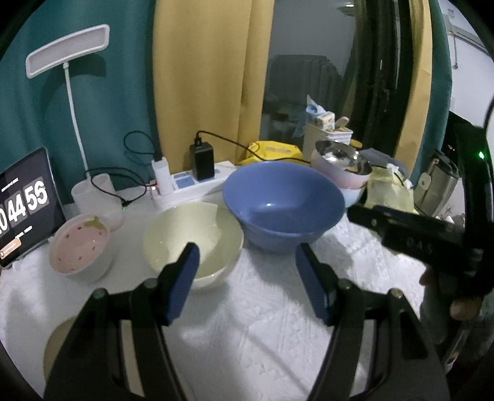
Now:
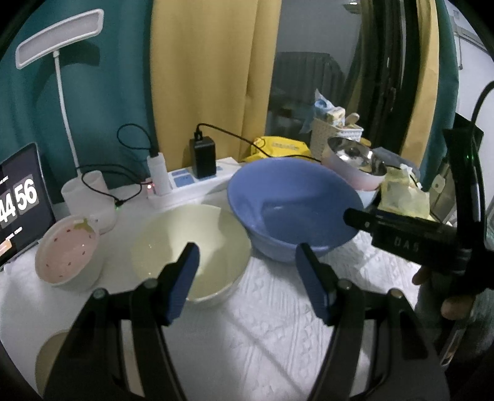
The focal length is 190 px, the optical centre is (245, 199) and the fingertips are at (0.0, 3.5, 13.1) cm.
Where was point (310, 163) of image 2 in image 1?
[299, 165]
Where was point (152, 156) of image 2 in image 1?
[156, 160]
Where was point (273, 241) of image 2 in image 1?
[264, 231]
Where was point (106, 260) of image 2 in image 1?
[116, 254]
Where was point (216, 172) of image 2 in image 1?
[214, 175]
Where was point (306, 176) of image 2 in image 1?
[294, 177]
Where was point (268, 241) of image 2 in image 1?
[260, 232]
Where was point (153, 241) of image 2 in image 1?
[158, 236]
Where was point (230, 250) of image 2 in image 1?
[226, 242]
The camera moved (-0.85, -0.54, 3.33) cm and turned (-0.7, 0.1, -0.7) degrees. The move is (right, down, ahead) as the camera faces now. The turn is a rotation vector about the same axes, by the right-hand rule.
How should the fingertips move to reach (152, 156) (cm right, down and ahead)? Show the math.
In image 1: (156, 160)
Lens distortion: too large to triangulate
Depth by eye ~ 27.8 cm
Right of the camera ~ -15.1 cm
Down from the camera ~ -6.9 cm
From the fingertips = (right, down, depth) - fingertips = (-15.1, -6.9, 27.8) - (0.0, 3.5, 13.1) = (-15.1, -10.4, 14.7) cm
Between the fingers? no
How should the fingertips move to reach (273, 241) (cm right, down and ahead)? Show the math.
In image 1: (264, 231)
Lens distortion: small
Corrected for the turn = (264, 231) rotated by (0.7, -0.1, 0.7) degrees = (263, 229)
Shift in y = 229 - 241 = -12 px
Pixels from centre = 229 - 199 = 30 px
Depth = (focal length * move down - pixels from centre * move ahead) / shift = (190 * (-0.54) - 30 * 3.33) / (-12) = (-102.6 - 99.9) / (-12) = -202.5 / (-12) = 16.9 cm
Right of the camera = (x - centre x) * depth / focal length = (273 - 245) * 16.9 / 190 = 2.5 cm
Down from the camera = (y - centre y) * depth / focal length = (241 - 199) * 16.9 / 190 = 3.7 cm
From the fingertips = (right, down, depth) - fingertips = (2.5, 3.7, 16.9) - (0.0, 3.5, 13.1) = (2.5, 0.2, 3.8) cm
Between the fingers? no
